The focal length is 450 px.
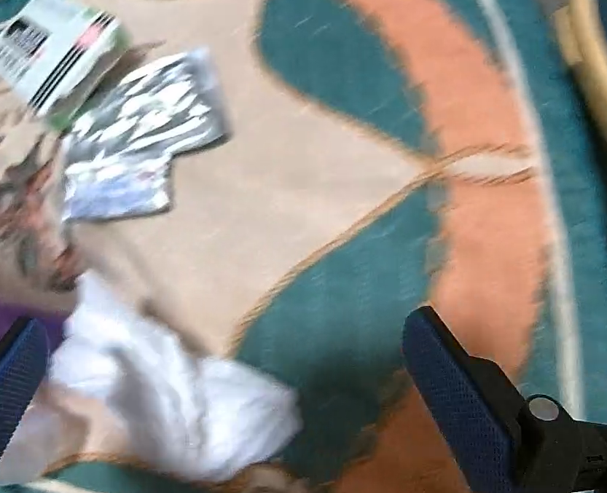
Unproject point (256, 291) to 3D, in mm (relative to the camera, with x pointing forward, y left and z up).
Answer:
(188, 19, -19)

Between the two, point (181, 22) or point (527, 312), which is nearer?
point (527, 312)

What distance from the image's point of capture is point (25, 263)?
8.04 inches

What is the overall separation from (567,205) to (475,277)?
2.23 inches

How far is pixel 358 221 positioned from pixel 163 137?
10.4 centimetres

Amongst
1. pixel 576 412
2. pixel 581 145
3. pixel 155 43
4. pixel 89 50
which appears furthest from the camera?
pixel 155 43

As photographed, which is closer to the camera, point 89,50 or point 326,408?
point 326,408

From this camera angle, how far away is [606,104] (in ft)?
0.548

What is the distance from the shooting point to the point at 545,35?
208 mm

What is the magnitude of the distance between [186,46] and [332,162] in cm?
12.0

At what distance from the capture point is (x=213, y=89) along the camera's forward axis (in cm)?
22.3

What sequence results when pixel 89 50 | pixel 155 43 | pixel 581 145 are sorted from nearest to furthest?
pixel 581 145, pixel 89 50, pixel 155 43

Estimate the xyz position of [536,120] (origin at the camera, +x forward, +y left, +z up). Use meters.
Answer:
(0.193, -0.116, 0.057)

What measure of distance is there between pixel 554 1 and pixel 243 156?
592mm

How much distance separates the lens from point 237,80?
0.746ft

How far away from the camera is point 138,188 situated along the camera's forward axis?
0.204m

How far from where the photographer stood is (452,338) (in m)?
0.100

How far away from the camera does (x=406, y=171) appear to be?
19.8cm

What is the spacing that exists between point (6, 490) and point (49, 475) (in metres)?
0.030

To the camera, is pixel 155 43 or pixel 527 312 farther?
pixel 155 43

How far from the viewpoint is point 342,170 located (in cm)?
20.3

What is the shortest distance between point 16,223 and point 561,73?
310 millimetres

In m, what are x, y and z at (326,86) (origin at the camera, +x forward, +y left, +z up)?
(0.220, -0.013, 0.081)
